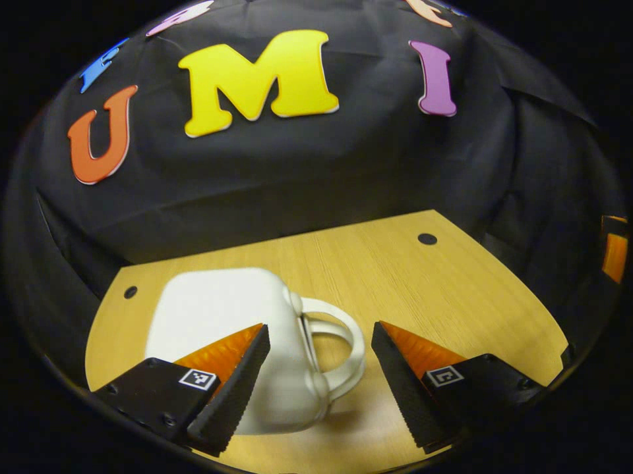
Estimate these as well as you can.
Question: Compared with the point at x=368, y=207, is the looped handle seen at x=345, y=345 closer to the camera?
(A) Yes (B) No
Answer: (A)

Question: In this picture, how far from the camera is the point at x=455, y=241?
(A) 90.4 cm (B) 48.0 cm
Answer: (B)

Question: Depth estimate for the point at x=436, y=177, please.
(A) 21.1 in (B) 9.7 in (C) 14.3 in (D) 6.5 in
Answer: (A)

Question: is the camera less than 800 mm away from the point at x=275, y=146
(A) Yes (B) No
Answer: (A)

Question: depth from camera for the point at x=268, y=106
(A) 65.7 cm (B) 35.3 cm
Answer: (B)

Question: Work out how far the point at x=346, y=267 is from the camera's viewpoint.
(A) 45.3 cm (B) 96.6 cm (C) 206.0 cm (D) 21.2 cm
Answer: (A)

